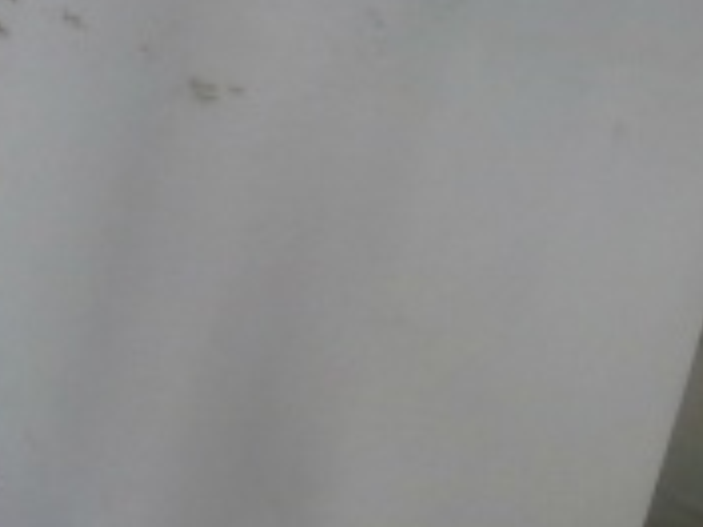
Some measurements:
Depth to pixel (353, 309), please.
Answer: It's roughly 26.5 centimetres from the lens.
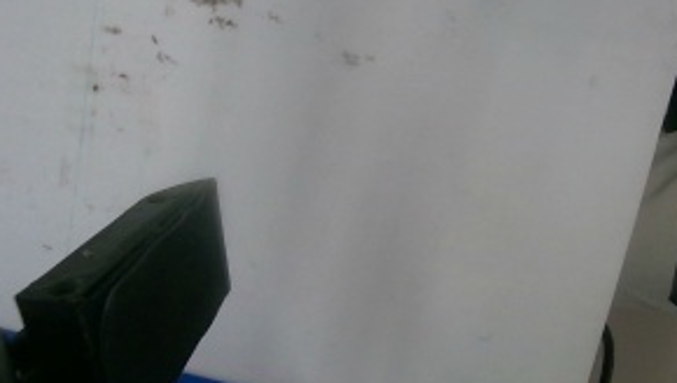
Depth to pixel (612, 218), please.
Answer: It's roughly 24.9 centimetres from the lens.
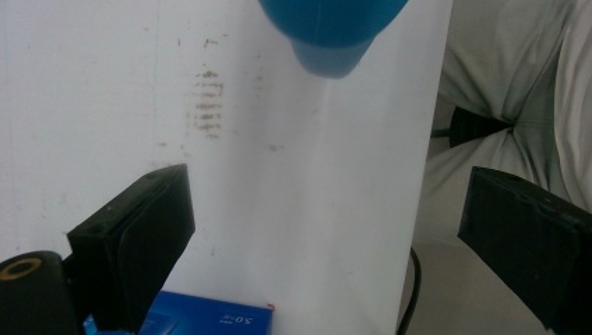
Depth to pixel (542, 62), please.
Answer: It's roughly 39.5 centimetres from the lens.
